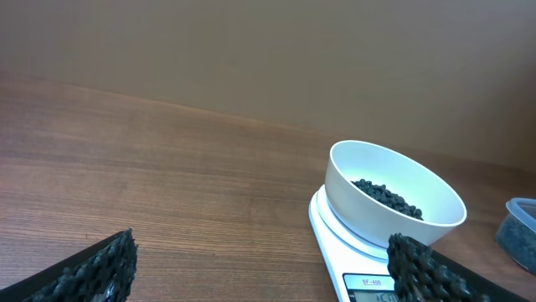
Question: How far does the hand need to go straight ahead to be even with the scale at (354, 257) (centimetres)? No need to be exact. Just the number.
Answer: 15

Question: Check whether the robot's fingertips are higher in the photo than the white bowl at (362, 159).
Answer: no

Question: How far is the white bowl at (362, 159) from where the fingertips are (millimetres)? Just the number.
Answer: 342

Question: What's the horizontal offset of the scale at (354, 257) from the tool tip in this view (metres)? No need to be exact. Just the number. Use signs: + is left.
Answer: -0.10

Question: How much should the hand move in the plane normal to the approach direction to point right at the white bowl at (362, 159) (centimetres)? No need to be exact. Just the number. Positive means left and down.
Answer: [-14, 12]

